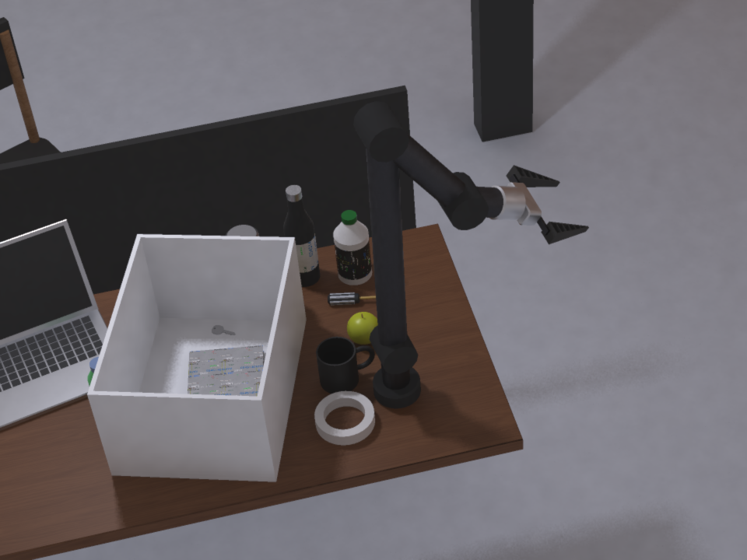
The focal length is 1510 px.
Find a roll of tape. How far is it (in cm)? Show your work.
Location: (349, 433)
Endpoints: (314, 418), (374, 418)
Span in pixels = 374 - 314 = 60 px
Physical span ≈ 10.9 cm
Depth = focal length × physical span / span in pixels = 1510 × 10.9 / 60 = 274.3 cm
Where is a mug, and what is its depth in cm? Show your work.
Location: (340, 364)
Endpoints: (343, 338), (350, 390)
Span in pixels = √((350 - 343)² + (390 - 338)²) = 52 px
Physical span ≈ 9.8 cm
Depth = focal length × physical span / span in pixels = 1510 × 9.8 / 52 = 284.6 cm
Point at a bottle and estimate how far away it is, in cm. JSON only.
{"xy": [302, 236], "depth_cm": 293.5}
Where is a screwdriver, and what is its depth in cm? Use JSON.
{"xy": [346, 299], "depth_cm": 297.1}
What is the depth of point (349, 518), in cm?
374.1
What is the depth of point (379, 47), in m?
5.146
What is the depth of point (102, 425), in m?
2.619
